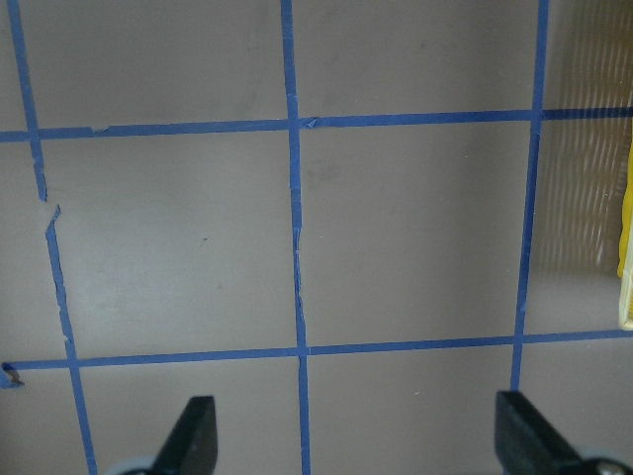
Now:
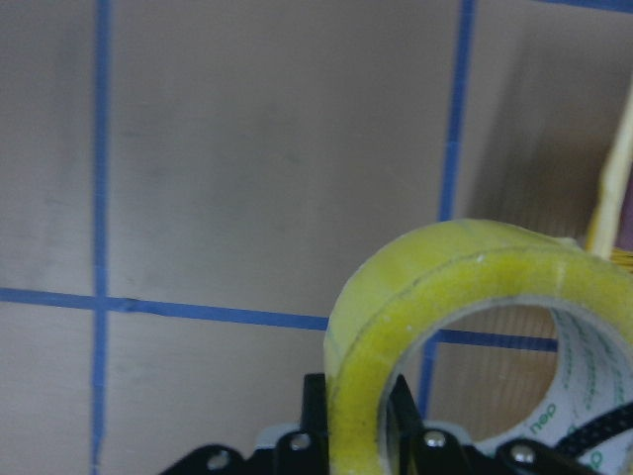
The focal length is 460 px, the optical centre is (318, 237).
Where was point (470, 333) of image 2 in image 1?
[564, 113]
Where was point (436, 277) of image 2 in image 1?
out of view
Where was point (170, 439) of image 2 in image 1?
[350, 223]
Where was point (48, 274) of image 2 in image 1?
[253, 105]
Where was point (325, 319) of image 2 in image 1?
[458, 114]
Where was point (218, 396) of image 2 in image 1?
[383, 185]
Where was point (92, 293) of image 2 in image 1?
[286, 116]
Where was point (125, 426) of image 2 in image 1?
[317, 217]
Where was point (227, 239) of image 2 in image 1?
[382, 61]
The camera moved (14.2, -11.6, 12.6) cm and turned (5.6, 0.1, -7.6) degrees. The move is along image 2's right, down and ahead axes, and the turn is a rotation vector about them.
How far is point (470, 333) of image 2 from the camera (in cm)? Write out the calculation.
Match in image 1: (564, 113)
Lens distortion: small
Without the rotation = (564, 113) rotated by (-5.6, -0.1, 7.6) degrees = (570, 193)
Parallax in y = 193 − 333 = -140 px
Pixels from centre = 193 − 237 = -44 px
Depth = (focal length × move down − pixels from centre × move ahead) / parallax = (460 × (-11.6) − (-44) × 12.6) / (-140) = (-5336 − (-554.4)) / (-140) = -4781.6 / (-140) = 34.2 cm
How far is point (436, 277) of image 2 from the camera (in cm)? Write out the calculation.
Match in image 1: out of view, so can't triangulate
Depth by eye ≈ 12.7 cm
